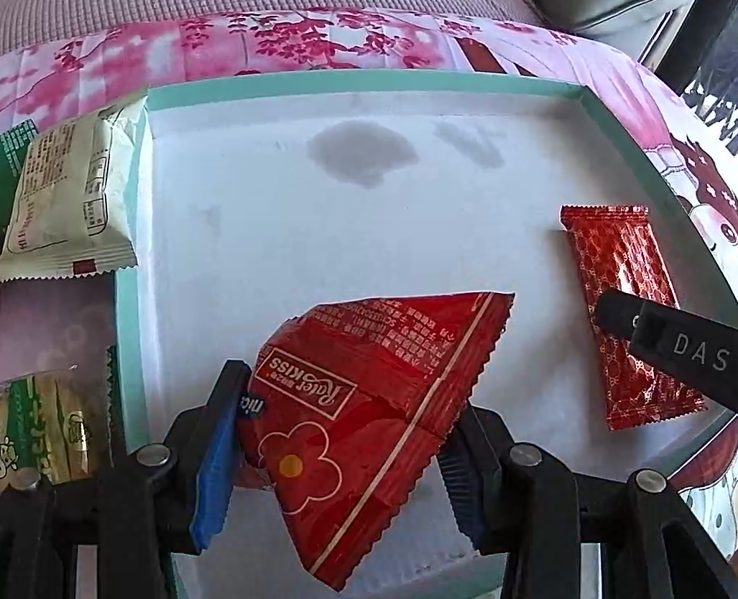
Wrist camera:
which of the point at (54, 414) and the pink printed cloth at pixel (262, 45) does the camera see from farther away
The farther one is the pink printed cloth at pixel (262, 45).

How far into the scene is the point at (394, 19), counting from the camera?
Roughly 11.9 inches from the viewpoint.

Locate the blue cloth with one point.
There isn't a blue cloth in this view.

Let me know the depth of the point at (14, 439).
4.2 inches.

